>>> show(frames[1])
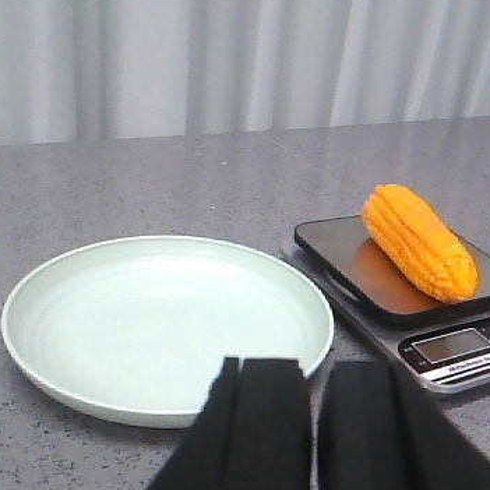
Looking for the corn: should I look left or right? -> right
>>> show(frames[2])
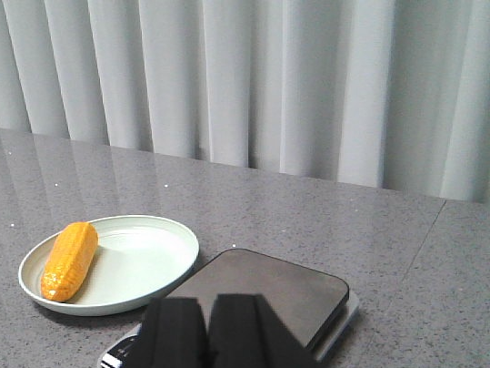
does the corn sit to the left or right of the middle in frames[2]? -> left
